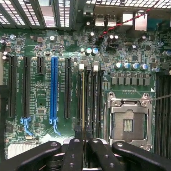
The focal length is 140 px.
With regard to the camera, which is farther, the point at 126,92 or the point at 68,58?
the point at 126,92

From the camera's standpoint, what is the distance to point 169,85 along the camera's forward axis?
9.04 inches

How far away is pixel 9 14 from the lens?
0.533 ft

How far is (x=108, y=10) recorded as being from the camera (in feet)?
0.626

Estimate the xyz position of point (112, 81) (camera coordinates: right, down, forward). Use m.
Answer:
(0.040, -0.006, 0.214)

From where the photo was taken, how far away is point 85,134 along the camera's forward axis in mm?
133

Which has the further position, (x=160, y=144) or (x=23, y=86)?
(x=160, y=144)

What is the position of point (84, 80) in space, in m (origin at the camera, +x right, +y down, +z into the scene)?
(-0.002, -0.008, 0.212)

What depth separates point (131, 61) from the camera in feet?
0.738

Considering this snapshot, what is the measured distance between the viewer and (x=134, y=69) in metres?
0.225

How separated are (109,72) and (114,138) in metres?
0.102

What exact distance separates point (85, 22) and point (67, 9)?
0.202ft

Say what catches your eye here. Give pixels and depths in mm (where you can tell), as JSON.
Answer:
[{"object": "empty CPU socket", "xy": [127, 123], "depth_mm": 222}, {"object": "motherboard", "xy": [43, 43], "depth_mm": 207}, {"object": "ram", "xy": [83, 103]}]

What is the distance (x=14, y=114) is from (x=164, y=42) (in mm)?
257

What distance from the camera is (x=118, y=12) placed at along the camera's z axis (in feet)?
0.637

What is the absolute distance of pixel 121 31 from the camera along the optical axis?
21.8 cm

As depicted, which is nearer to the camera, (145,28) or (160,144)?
(145,28)

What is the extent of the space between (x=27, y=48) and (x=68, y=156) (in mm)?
174
